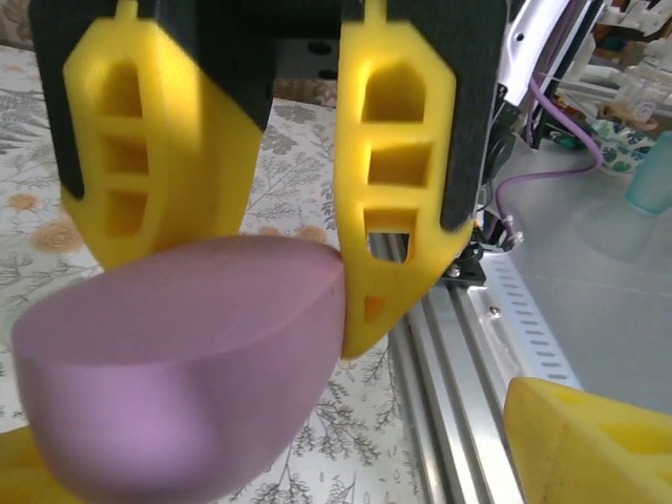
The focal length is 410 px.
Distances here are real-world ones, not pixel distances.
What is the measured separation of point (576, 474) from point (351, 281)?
0.048 m

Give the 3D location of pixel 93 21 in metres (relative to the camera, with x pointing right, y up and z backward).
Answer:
(-0.044, 0.041, -0.072)

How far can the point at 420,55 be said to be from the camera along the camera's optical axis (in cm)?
6.5

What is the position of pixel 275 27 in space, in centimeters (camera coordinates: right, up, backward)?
(-1.6, 5.7, -10.4)

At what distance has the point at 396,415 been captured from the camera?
26.8cm

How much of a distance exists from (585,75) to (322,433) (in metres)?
1.206

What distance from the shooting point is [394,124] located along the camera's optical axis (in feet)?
0.225

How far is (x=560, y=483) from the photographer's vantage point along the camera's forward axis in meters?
0.067

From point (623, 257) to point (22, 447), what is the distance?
1.876ft

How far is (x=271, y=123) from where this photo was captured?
53.5 cm

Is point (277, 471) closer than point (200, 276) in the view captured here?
No

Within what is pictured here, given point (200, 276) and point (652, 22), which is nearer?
point (200, 276)

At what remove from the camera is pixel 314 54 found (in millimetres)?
112

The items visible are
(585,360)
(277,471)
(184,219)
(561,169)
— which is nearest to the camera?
(184,219)

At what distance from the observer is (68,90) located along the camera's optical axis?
0.250 feet

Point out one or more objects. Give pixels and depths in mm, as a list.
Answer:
- lilac charging case [179, 368]: 43 mm

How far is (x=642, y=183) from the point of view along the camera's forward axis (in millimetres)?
571

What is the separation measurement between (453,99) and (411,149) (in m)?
0.010
